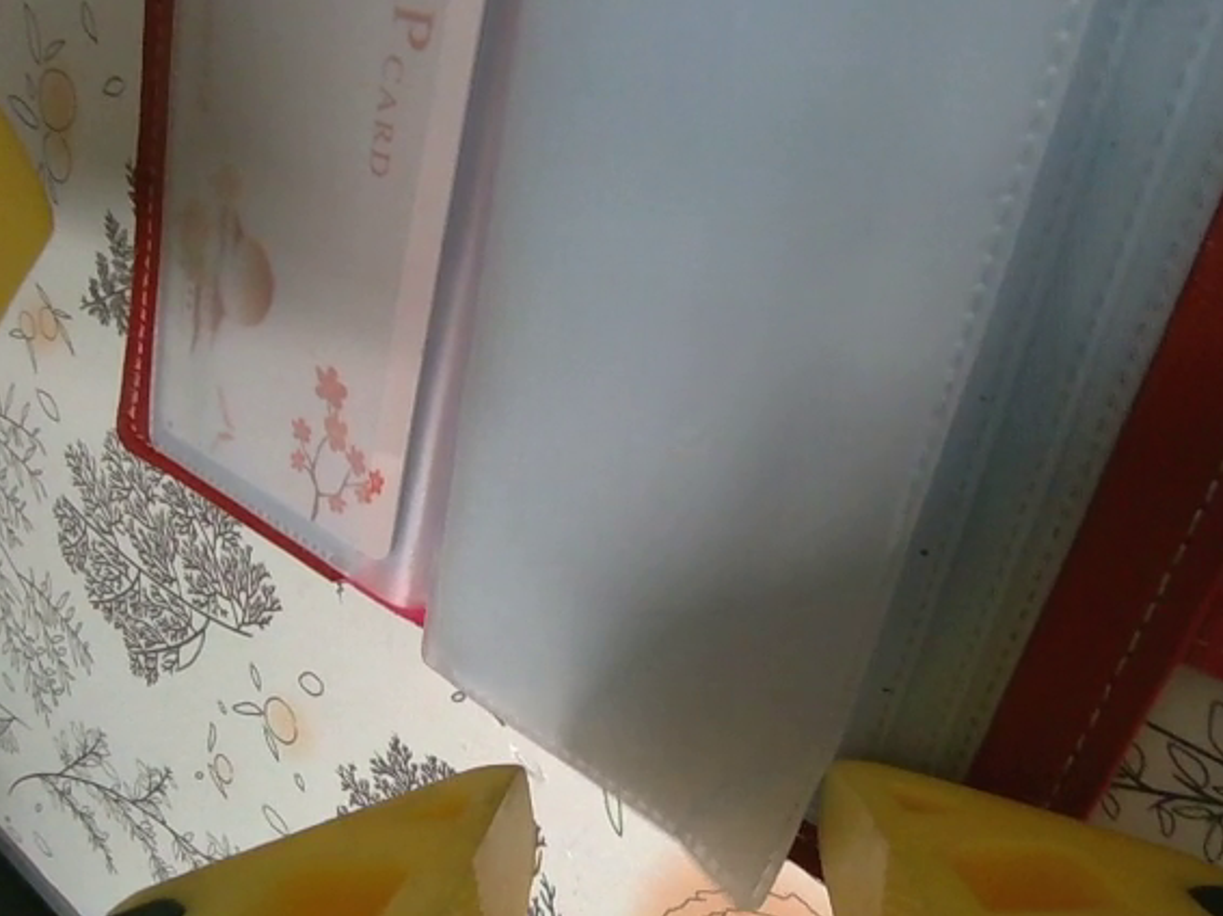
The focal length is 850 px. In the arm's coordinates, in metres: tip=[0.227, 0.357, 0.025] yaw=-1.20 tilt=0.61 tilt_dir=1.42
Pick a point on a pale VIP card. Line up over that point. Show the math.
Pale VIP card: pixel (323, 74)
Where the gripper would land: (682, 800)
Error right in the picture ≈ -0.051 m
Error up in the picture ≈ 0.085 m
Picture right, in the arm's axes = (cos(yaw), sin(yaw)) = (cos(-1.20), sin(-1.20)) = (0.362, -0.932)
Picture up, in the arm's axes = (-sin(yaw), cos(yaw)) = (0.932, 0.362)
Move = error right * picture right + error up * picture up = -0.051 * (0.362, -0.932) + 0.085 * (0.932, 0.362) = (0.061, 0.078) m
Target = tip + move = (0.227, 0.357) + (0.061, 0.078) = (0.288, 0.435) m
Length of the move = sqrt(0.061^2 + 0.078^2) = 0.099 m
Lined up before the move (within 0.02 m)? 0.099 >= 0.02, so no
